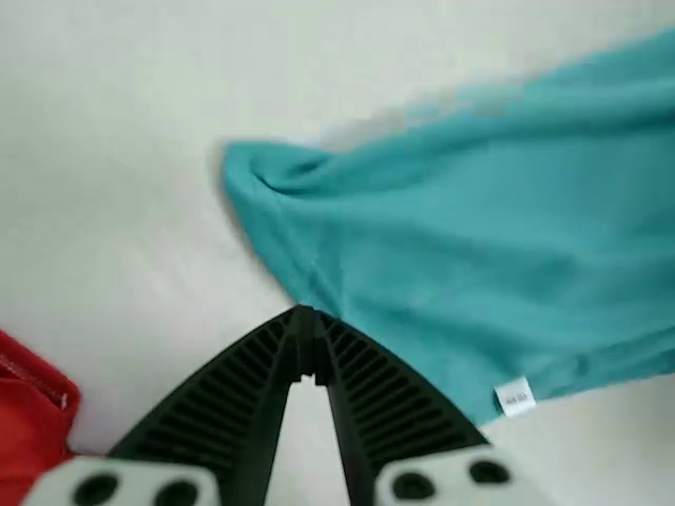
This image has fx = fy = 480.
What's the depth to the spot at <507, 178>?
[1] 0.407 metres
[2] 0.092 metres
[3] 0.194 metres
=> 3
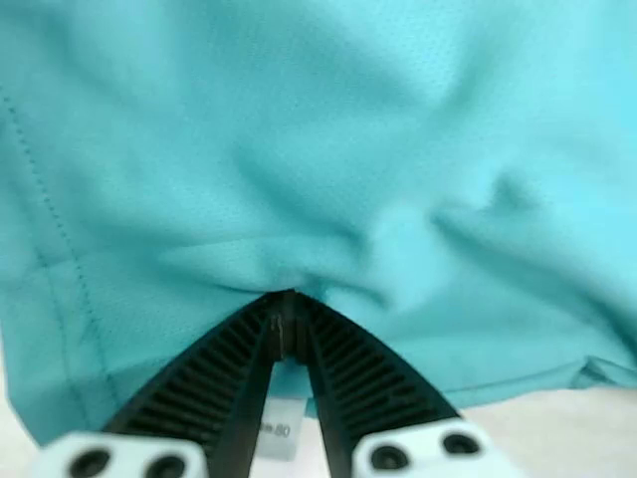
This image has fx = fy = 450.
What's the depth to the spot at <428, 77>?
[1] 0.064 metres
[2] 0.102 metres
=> 2
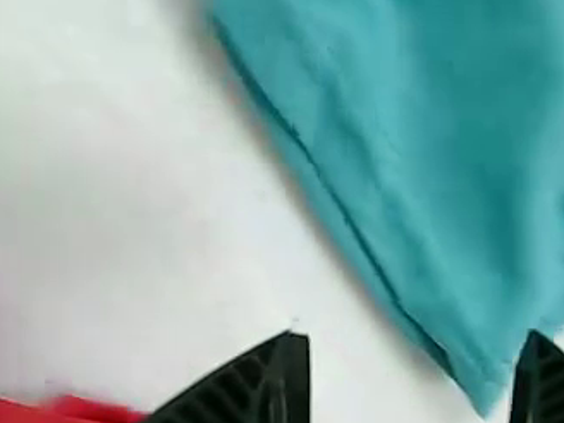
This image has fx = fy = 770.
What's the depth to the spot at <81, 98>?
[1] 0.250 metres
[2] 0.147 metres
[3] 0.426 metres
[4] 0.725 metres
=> 1
